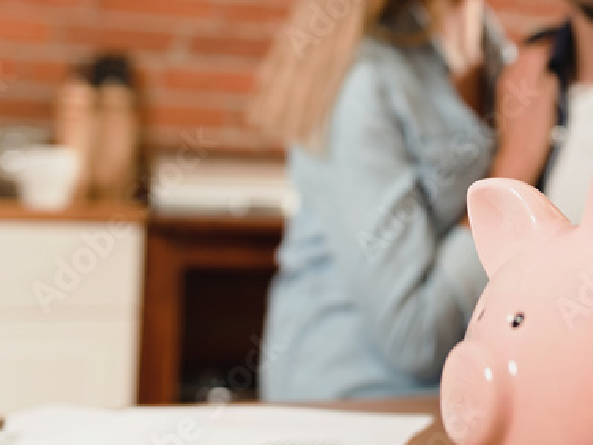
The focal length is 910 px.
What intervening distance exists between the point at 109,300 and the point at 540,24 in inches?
64.7

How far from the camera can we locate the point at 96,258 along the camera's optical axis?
1726mm

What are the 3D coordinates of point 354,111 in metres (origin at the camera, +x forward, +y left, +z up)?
(1.23, -0.08, 0.15)

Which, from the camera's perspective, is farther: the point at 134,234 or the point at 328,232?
the point at 134,234

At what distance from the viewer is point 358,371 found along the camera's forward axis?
1.21 meters

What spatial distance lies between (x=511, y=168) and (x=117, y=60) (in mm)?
1248

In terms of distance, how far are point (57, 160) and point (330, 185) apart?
0.84 metres

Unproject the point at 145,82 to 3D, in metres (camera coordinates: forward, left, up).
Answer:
(2.34, 0.39, 0.36)

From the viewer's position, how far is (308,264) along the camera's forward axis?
1.34 metres

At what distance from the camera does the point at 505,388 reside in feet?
1.20

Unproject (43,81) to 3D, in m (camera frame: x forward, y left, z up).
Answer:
(2.24, 0.63, 0.35)

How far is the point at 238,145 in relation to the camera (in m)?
2.42

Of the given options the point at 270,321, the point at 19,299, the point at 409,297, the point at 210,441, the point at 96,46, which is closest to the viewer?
the point at 210,441

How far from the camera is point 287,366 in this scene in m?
1.31

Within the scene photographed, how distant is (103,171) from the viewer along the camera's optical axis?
6.96ft

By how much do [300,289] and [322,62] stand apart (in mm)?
332

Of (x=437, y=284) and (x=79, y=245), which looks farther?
(x=79, y=245)

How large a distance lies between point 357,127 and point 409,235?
177mm

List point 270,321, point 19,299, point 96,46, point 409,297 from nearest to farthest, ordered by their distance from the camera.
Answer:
point 409,297
point 270,321
point 19,299
point 96,46

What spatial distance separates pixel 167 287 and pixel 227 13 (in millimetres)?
954

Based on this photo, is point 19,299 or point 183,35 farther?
point 183,35

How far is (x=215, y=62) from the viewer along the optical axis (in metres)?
2.41

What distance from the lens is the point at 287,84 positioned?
139cm
